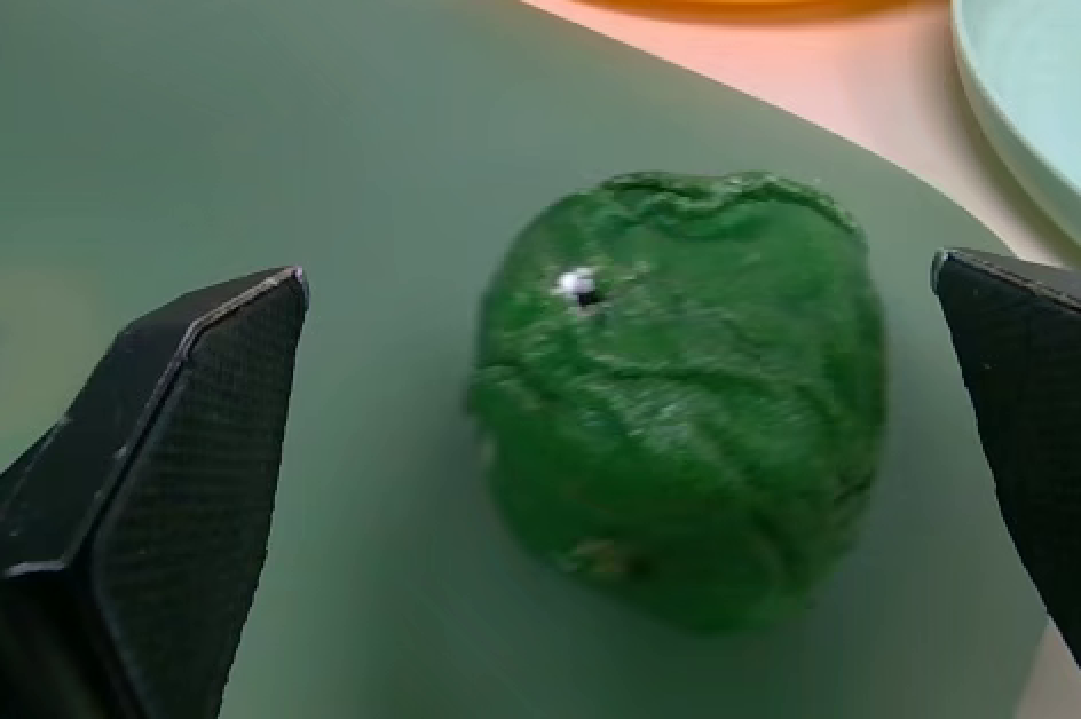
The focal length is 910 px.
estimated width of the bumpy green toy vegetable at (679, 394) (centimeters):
5.1
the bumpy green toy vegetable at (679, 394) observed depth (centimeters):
9.8
